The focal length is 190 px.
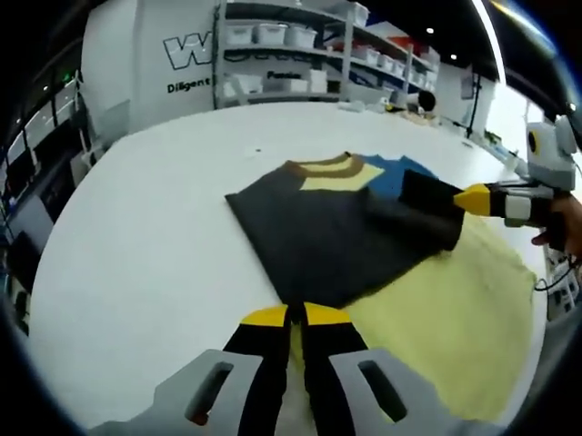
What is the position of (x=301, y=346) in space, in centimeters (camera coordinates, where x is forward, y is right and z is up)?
(10.2, 0.4, -8.1)

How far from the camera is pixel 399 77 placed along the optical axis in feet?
7.455

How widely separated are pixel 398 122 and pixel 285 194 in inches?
33.64

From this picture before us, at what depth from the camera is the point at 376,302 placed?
0.128 m

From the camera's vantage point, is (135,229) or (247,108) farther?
(247,108)

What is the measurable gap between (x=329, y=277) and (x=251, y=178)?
0.174 m

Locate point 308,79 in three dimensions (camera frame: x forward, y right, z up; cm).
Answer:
(189.2, 16.8, 166.2)

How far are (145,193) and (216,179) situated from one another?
118mm

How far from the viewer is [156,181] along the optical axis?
253mm

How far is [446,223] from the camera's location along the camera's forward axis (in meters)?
0.152

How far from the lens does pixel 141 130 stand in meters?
1.586

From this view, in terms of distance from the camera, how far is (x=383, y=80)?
2.814 metres

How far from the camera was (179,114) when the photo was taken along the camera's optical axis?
5.833ft

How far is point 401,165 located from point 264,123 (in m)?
0.373

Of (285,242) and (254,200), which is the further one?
(254,200)

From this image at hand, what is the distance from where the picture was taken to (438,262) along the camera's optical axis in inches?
6.14

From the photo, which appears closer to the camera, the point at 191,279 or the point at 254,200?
the point at 191,279
